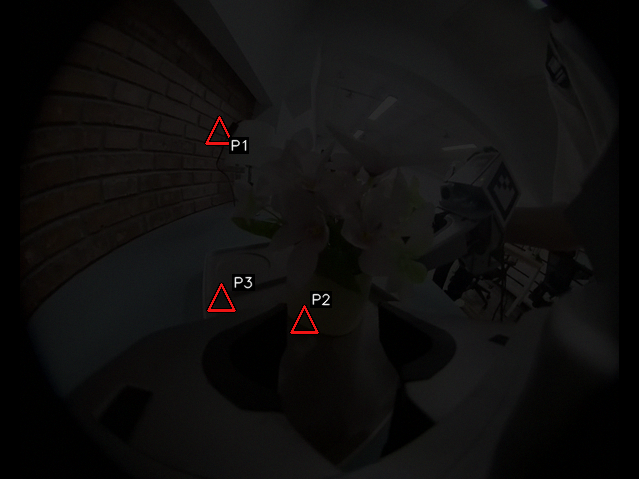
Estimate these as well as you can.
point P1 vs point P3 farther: point P1
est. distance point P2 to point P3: 112 millimeters
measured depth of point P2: 135 millimeters
